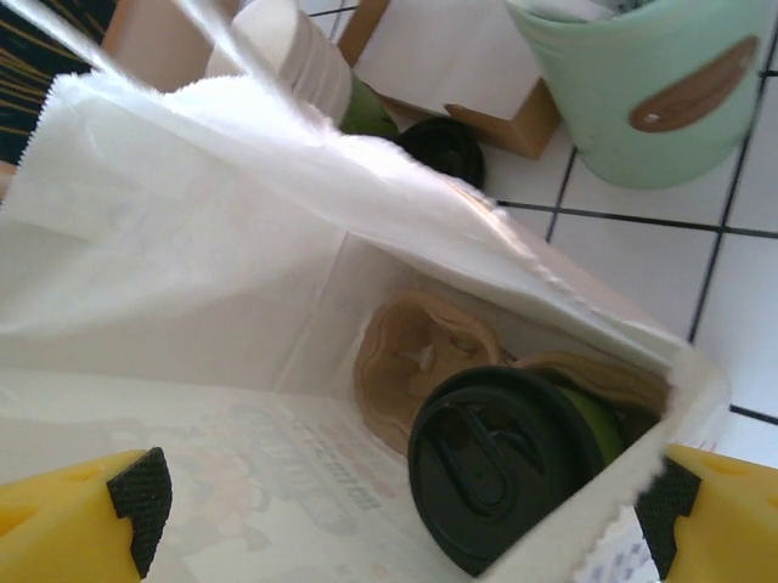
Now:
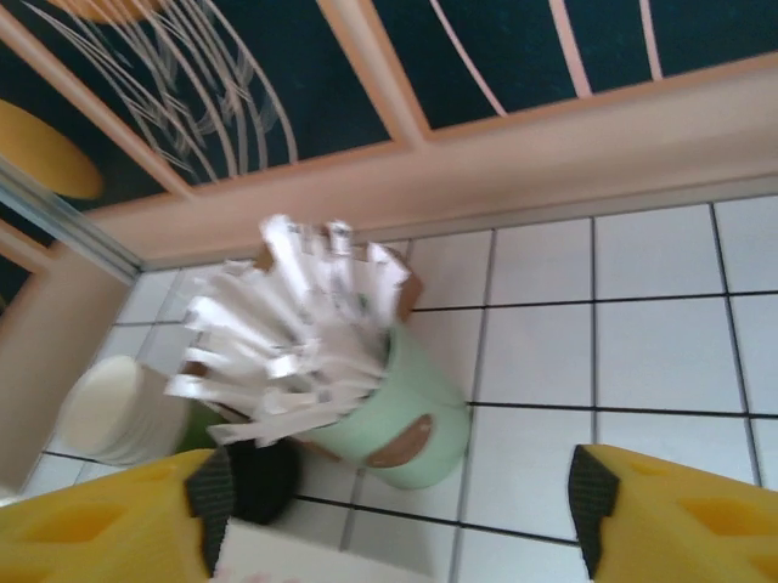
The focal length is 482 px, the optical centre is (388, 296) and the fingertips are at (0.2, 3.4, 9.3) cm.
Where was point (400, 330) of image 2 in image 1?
out of view
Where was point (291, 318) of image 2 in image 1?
out of view
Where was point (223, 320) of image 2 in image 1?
out of view
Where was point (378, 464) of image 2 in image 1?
[649, 123]
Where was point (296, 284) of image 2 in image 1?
out of view
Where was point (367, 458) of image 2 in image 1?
[638, 108]
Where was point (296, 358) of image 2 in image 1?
out of view
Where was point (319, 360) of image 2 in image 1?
out of view
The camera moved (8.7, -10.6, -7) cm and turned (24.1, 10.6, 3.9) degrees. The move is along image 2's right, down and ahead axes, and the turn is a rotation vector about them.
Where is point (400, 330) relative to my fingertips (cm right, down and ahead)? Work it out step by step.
Match in image 1: out of view, so can't triangulate
Depth: about 31.6 cm
Right of the camera = (x - centre x) * depth / focal length = (400 - 388) * 31.6 / 482 = 0.8 cm
Down from the camera = (y - centre y) * depth / focal length = (330 - 296) * 31.6 / 482 = 2.2 cm
From the fingertips = (right, down, depth) - fingertips = (0.8, 2.2, 31.6) - (0.2, 3.4, 9.3) = (0.6, -1.2, 22.3) cm
Would closing now pinch that exact spot? no
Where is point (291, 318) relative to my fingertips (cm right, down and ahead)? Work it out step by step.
Match in image 1: out of view, so can't triangulate
Depth: about 33.2 cm
Right of the camera = (x - centre x) * depth / focal length = (291 - 388) * 33.2 / 482 = -6.7 cm
Down from the camera = (y - centre y) * depth / focal length = (318 - 296) * 33.2 / 482 = 1.5 cm
From the fingertips = (right, down, depth) - fingertips = (-6.7, 1.5, 33.2) - (0.2, 3.4, 9.3) = (-6.9, -1.9, 23.9) cm
Would closing now pinch that exact spot? no
